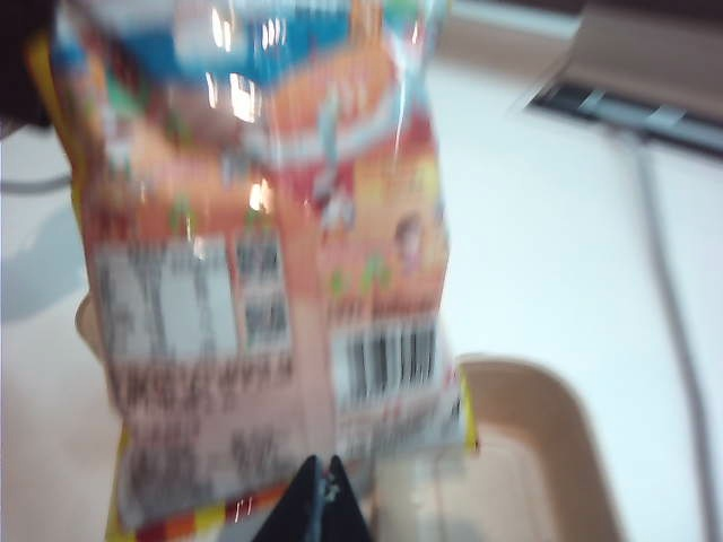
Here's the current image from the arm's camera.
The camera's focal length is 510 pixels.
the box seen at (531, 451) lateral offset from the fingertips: right 9.7 cm
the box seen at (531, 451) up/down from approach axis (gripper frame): down 15.4 cm
